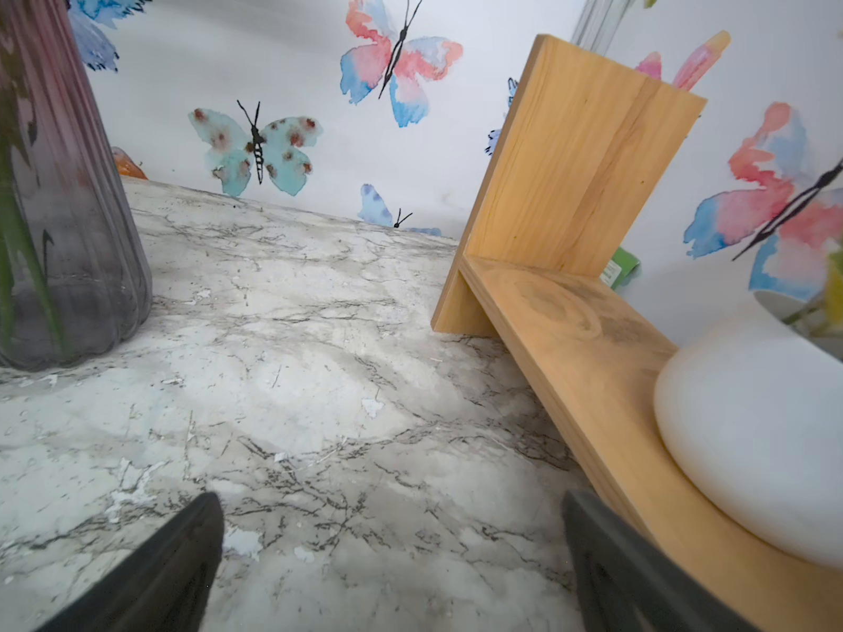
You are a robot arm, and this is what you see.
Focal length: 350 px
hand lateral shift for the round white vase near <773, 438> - 14.7 centimeters to the right
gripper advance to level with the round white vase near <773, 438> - 3.9 centimeters
